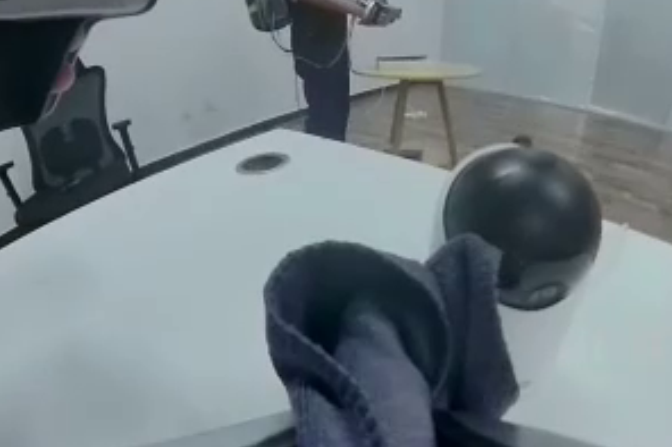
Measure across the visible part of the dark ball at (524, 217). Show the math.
True span ≈ 5.9 cm
Endpoints: (468, 157), (581, 278)
Span in pixels = √((581 − 468)² + (278 − 157)²) = 166 px
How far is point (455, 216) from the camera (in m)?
0.121
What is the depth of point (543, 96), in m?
3.867
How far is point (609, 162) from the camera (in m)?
2.295
